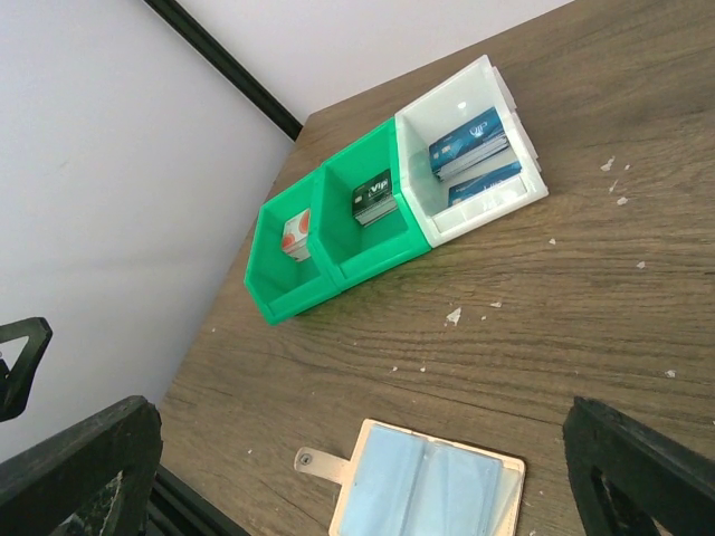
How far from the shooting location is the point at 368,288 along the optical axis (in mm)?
519

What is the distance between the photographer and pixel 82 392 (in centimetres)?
68.3

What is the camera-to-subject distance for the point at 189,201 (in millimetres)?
813

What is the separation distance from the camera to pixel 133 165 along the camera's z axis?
74.5 centimetres

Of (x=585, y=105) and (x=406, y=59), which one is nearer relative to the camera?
(x=585, y=105)

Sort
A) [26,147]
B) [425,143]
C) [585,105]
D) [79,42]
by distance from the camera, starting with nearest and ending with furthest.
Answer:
[585,105], [425,143], [26,147], [79,42]

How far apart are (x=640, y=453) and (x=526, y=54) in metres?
0.60

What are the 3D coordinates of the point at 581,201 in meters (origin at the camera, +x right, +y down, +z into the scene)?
(0.204, -0.060, 0.390)

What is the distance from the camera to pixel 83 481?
0.228 feet

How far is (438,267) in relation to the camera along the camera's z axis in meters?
0.46

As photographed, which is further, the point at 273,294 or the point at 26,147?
the point at 26,147

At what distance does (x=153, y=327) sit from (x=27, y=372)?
49.6cm

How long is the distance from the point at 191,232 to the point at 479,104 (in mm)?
562

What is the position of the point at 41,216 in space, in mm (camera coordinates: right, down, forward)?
(-473, -78, 651)

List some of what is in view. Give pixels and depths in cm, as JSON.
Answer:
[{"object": "white bin", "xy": [492, 210], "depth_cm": 40.7}, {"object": "dark card", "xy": [373, 199], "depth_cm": 56.0}]

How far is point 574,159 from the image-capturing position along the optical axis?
419 mm

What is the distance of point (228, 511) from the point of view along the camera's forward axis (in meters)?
0.48

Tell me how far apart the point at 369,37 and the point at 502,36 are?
21.4cm
